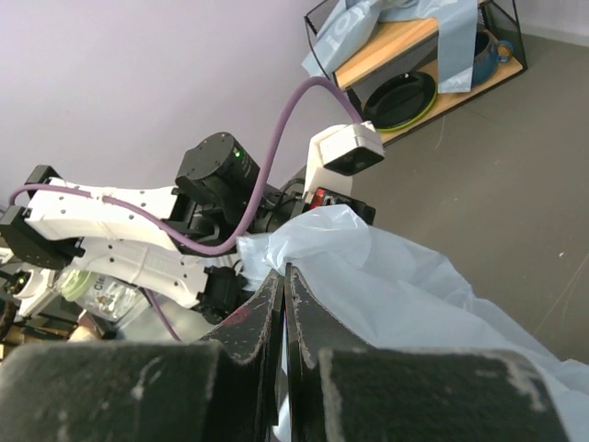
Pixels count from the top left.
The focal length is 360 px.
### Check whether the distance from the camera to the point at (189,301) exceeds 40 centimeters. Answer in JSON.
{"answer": true}

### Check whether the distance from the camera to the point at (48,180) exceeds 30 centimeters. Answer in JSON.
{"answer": true}

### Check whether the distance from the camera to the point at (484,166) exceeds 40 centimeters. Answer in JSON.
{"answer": true}

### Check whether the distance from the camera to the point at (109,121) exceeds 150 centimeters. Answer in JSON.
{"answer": false}

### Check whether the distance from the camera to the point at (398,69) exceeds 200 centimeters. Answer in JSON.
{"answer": false}

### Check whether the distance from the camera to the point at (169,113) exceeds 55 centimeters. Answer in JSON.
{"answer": true}

